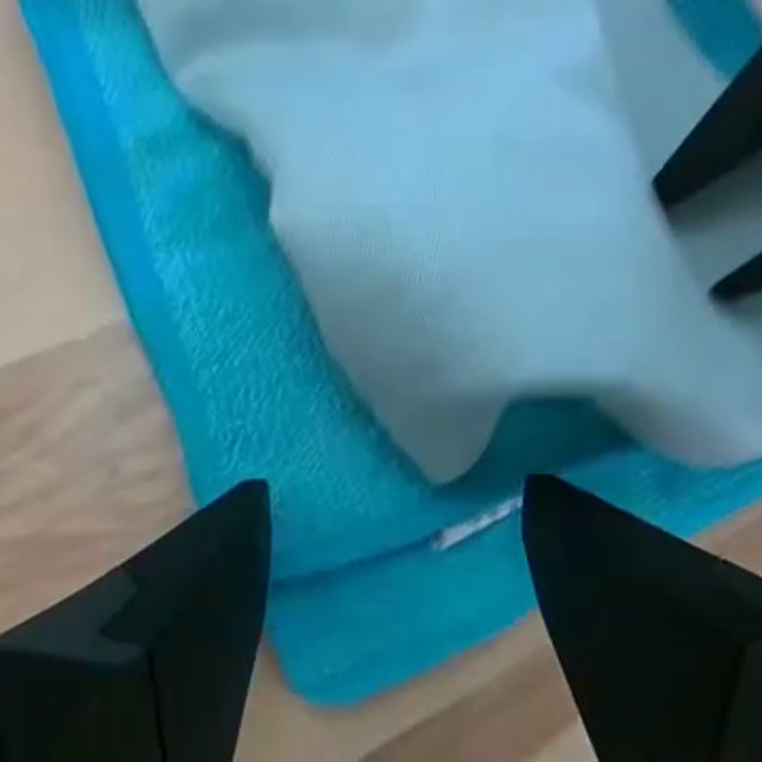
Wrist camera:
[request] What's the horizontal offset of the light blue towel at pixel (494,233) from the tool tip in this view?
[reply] Maybe 0.020m right.
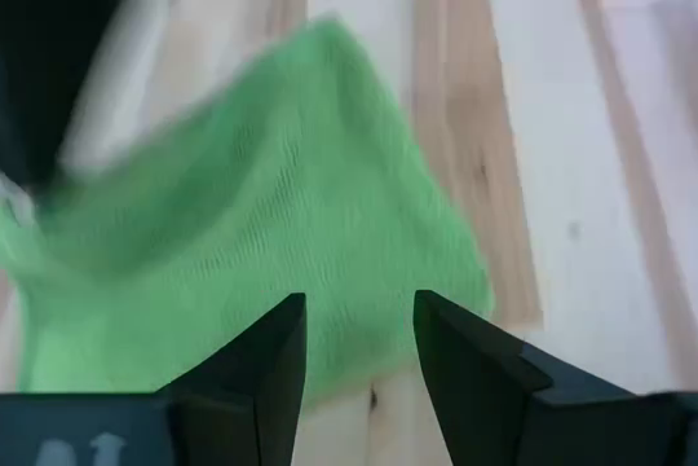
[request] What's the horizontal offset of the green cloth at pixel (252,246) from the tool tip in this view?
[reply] Maybe 0.037m left.
